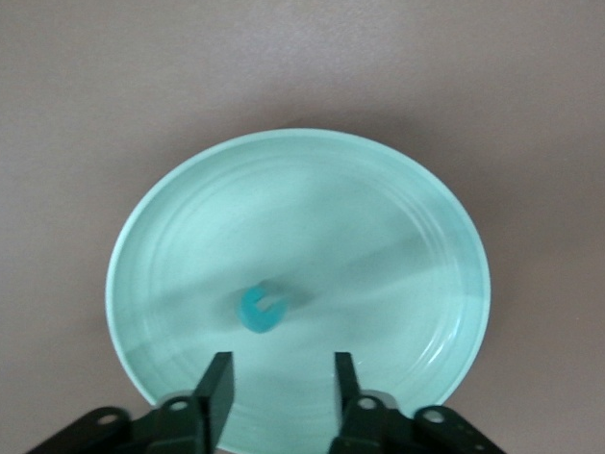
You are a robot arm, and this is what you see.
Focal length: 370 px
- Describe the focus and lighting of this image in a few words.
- Slightly soft focus, dim diffuse lighting
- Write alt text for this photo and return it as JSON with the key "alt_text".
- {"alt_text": "A small blue C-shaped piece on a pale mint-green plate, with two black gripper fingers at the bottom edge."}
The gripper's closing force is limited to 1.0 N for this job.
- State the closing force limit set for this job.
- 1.0 N
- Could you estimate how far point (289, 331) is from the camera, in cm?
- about 21.7 centimeters
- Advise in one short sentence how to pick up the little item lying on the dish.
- Close the jaws gently around its outer sides, keeping the fingertips from pressing hard into the plate.
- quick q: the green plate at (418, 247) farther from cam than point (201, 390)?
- yes
